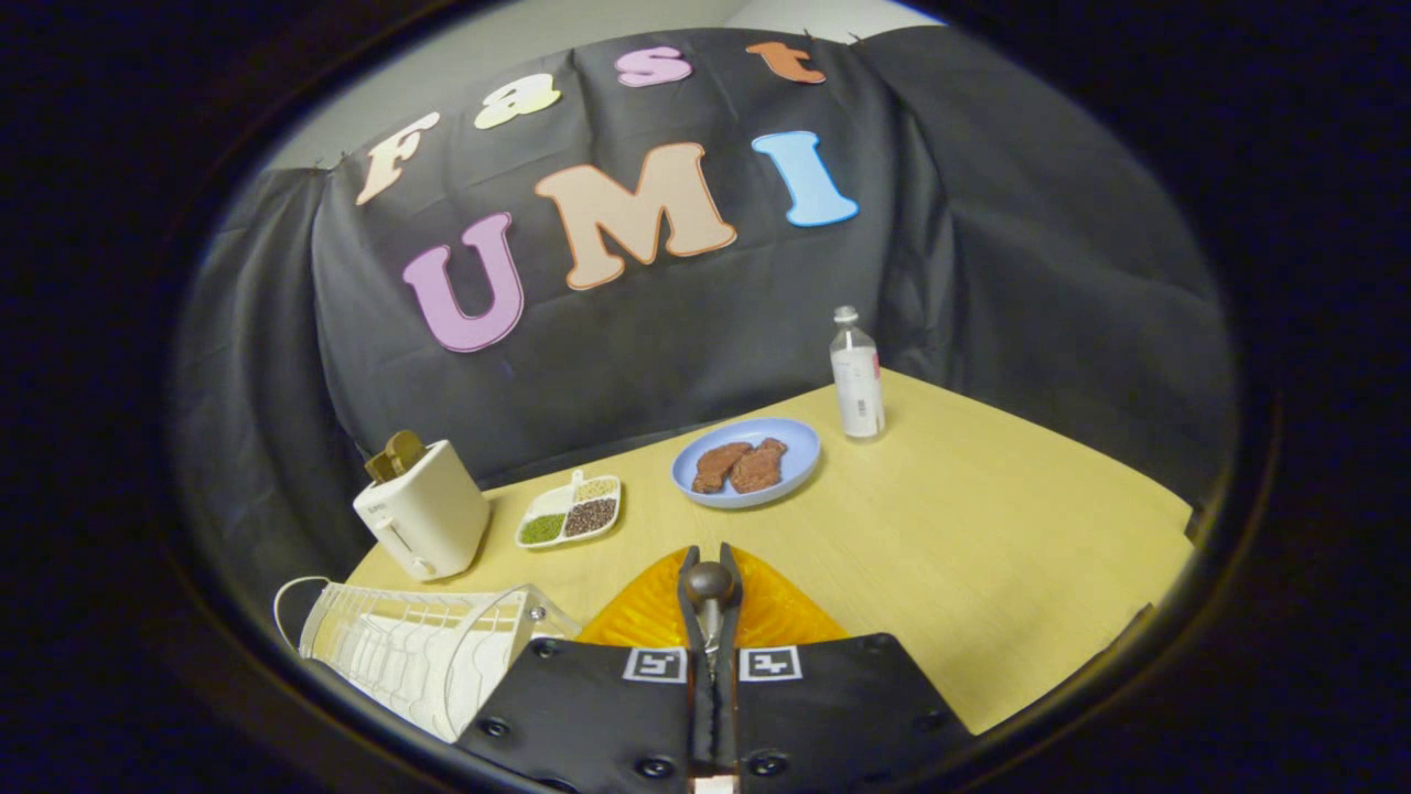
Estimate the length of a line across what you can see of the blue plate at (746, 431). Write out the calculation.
True span ≈ 18.9 cm
Edge pixels: (676, 484), (820, 443)
Span in the image = √((820 - 676)² + (484 - 443)²) = 150 px
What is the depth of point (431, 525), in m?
0.324
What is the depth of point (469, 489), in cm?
46.1
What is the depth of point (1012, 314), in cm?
60.5
